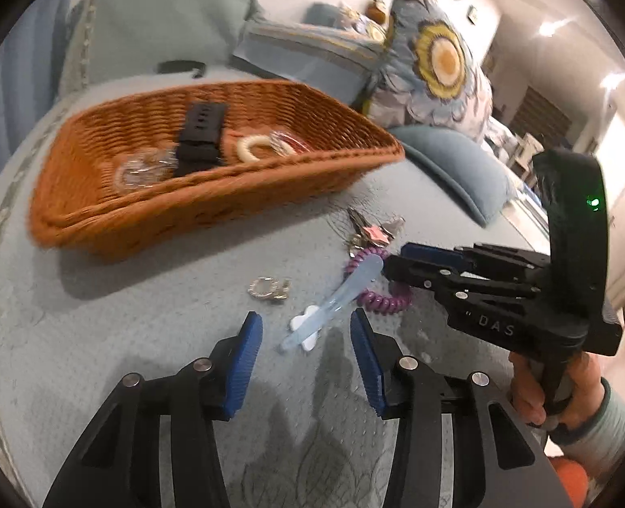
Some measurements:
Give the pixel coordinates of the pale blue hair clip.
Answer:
(x=351, y=283)
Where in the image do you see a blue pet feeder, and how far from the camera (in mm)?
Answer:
No blue pet feeder in view, so I can't say.
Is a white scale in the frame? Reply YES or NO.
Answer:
NO
